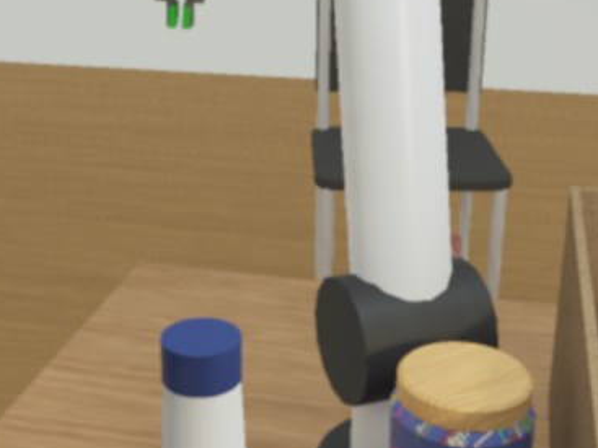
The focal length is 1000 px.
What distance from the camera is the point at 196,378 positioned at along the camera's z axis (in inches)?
14.00

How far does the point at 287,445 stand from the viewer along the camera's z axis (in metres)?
0.705

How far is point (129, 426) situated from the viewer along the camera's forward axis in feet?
2.377

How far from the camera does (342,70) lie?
569 millimetres
